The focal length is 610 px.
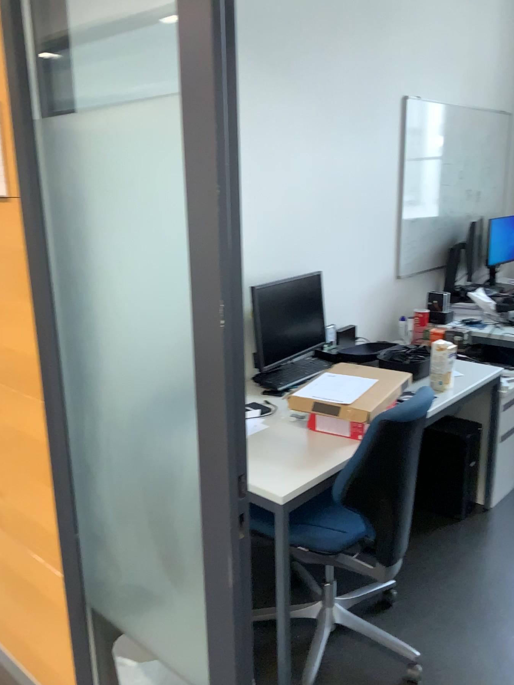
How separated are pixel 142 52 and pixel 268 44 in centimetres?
69

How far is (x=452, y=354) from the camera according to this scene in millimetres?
3255

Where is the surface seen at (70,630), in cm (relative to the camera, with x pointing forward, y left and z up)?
(170, 52, -80)

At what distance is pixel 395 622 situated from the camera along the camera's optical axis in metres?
2.27

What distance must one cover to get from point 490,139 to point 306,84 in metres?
2.02

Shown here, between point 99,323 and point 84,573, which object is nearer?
point 99,323

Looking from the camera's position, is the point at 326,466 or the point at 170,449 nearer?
the point at 170,449

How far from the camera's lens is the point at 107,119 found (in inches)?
47.8

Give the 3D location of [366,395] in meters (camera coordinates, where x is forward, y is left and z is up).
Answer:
(2.12, -0.38, -0.18)

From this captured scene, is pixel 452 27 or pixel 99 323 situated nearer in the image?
pixel 99 323

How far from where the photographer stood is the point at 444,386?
2194mm

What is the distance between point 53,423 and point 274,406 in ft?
3.05

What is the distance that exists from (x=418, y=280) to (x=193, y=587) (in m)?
3.05

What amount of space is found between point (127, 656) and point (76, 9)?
75.3 inches

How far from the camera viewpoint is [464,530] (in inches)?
113

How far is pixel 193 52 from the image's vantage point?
92cm

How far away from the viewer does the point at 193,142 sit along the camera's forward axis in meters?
0.95

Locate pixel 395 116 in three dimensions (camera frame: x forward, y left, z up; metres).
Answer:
(3.42, -0.78, 1.27)

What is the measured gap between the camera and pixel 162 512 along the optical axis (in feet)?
4.10

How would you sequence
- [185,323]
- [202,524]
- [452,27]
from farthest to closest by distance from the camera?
[452,27] > [202,524] > [185,323]

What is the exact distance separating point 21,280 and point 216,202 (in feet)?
2.78

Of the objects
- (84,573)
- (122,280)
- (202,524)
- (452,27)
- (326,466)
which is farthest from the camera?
(452,27)

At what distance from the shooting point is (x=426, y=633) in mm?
2209
